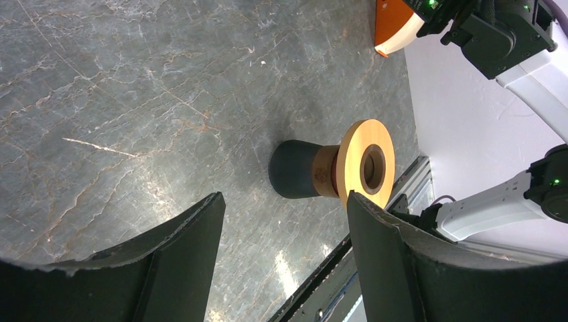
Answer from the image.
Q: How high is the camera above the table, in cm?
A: 31.6
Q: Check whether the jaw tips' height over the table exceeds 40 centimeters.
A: No.
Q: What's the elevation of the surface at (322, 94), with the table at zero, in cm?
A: 0.0
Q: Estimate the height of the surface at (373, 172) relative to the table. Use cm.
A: 13.6
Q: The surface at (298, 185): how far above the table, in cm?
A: 4.7
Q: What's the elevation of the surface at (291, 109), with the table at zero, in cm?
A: 0.0
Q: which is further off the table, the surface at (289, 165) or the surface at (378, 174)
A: surface at (378, 174)
